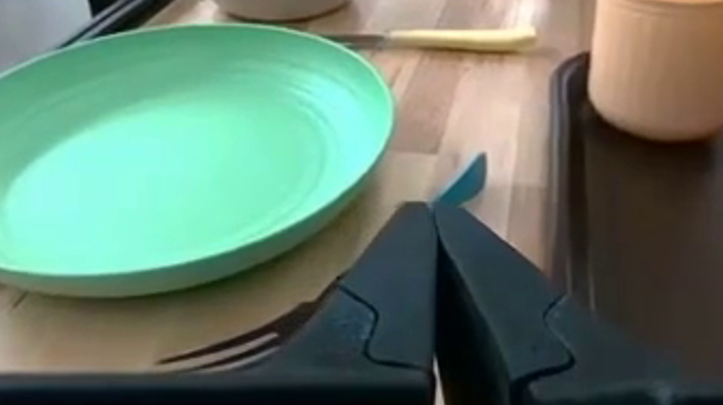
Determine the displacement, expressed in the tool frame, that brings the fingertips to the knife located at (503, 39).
right: 8.4 cm, down: 6.7 cm and forward: 41.4 cm
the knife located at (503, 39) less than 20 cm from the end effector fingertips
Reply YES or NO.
NO
